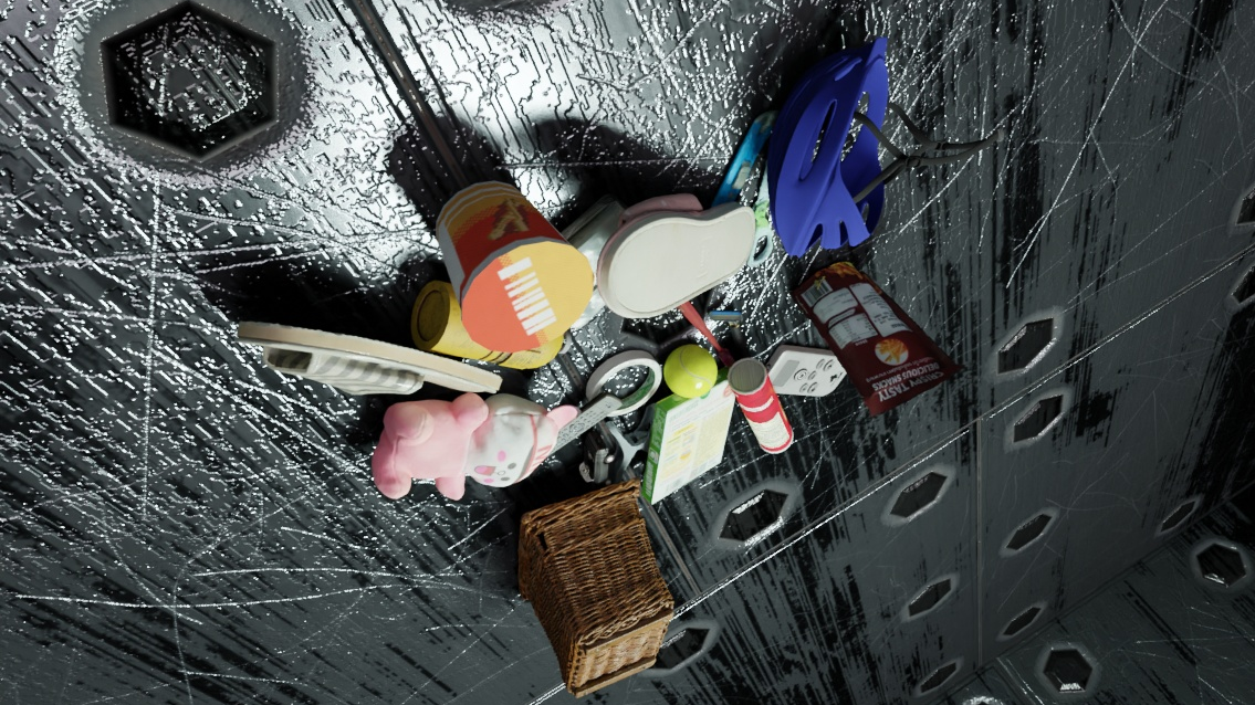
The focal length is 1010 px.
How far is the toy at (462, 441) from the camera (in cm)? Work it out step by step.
Edge pixels: (375, 447), (554, 446)
Real size across the view ≈ 19.6 cm
Size in pixels = √((554 - 375)² + (447 - 446)²) = 179 px
Depth = focal length · real size / size in pixels = 1010 · 19.6 / 179 = 110.6 cm
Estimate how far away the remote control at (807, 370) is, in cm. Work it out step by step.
Edge pixels: (768, 368), (846, 374)
Real size across the view ≈ 10.8 cm
Size in pixels = √((846 - 768)² + (374 - 368)²) = 78 px
Depth = focal length · real size / size in pixels = 1010 · 10.8 / 78 = 139.8 cm
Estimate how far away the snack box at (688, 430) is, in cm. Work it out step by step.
Edge pixels: (721, 373), (648, 501)
Real size across the view ≈ 19.3 cm
Size in pixels = √((721 - 648)² + (501 - 373)²) = 147 px
Depth = focal length · real size / size in pixels = 1010 · 19.3 / 147 = 132.6 cm
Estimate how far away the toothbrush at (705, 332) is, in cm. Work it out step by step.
Edge pixels: (682, 303), (731, 365)
Real size across the view ≈ 9.6 cm
Size in pixels = √((731 - 682)² + (365 - 303)²) = 79 px
Depth = focal length · real size / size in pixels = 1010 · 9.6 / 79 = 122.7 cm
